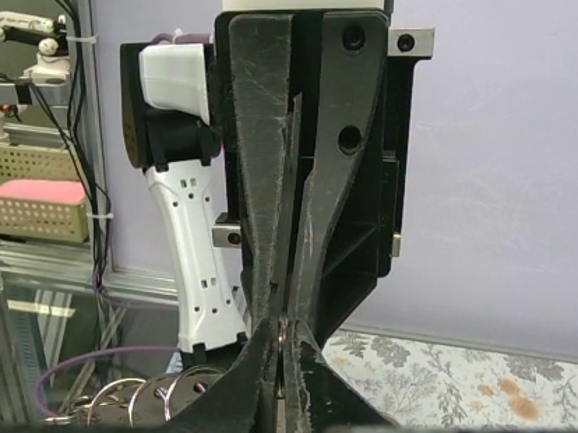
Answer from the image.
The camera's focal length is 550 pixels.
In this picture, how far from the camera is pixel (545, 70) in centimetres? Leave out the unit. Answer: 70.6
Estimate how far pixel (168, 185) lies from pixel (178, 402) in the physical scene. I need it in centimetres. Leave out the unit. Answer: 22.4
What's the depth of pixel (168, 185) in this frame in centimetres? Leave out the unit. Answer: 55.0
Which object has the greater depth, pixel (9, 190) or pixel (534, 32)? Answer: pixel (9, 190)
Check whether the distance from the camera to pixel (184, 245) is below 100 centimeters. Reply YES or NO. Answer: YES.
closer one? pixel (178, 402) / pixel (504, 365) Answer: pixel (178, 402)
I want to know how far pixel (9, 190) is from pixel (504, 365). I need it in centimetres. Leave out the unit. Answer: 93.9
